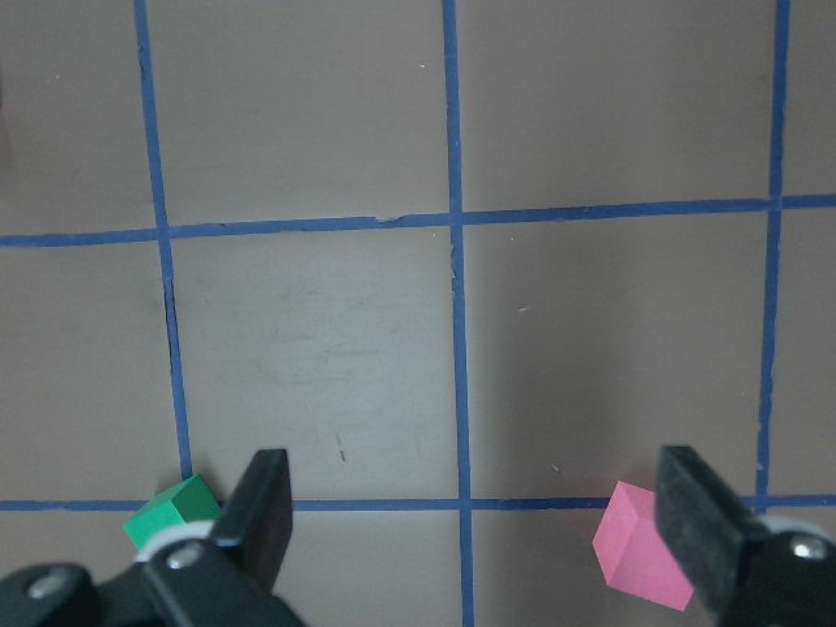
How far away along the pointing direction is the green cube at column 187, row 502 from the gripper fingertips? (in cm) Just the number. 30
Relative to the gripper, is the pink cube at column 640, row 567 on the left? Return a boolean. False
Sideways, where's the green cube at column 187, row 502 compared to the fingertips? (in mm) left 216
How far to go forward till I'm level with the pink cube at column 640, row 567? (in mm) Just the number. 253
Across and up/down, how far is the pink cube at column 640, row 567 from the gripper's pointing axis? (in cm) right 14, down 20
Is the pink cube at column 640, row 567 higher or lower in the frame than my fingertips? Lower
